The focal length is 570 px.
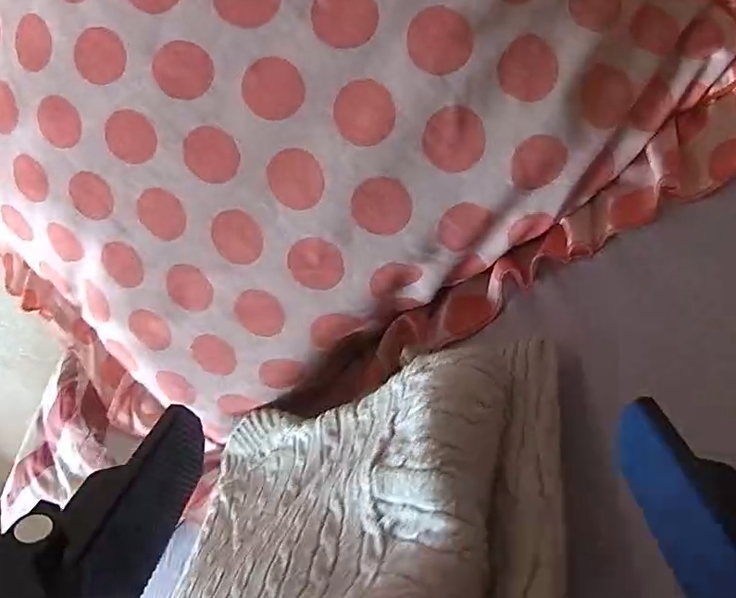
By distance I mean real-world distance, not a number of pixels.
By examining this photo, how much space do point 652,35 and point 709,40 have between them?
0.105 ft

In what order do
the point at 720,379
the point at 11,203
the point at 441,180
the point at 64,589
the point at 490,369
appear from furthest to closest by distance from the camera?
the point at 11,203 > the point at 441,180 > the point at 490,369 > the point at 720,379 > the point at 64,589

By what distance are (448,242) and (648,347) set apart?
4.09 inches

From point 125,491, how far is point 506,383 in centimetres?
15.9

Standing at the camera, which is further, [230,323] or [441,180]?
[230,323]

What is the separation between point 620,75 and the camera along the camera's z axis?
0.215m

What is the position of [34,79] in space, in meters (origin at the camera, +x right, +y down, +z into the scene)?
(-0.165, -0.102, 0.229)

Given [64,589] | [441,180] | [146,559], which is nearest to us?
[64,589]

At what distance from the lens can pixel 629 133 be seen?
229 millimetres

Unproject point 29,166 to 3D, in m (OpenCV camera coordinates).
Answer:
(-0.182, -0.066, 0.260)

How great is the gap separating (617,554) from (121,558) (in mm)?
150

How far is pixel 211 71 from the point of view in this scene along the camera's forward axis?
0.737ft

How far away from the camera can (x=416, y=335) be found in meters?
0.313

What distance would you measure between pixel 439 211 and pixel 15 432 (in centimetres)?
70.4

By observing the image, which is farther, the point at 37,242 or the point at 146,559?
the point at 37,242

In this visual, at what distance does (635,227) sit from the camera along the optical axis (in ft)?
0.753

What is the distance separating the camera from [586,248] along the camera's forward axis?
0.245 meters

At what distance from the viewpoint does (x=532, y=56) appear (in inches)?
8.34

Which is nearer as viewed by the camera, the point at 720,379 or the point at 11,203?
the point at 720,379

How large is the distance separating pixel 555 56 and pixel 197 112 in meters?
0.156

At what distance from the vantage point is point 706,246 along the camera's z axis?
7.58 inches

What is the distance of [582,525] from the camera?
179 millimetres

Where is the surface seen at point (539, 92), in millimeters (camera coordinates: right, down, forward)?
(70, -85, 218)
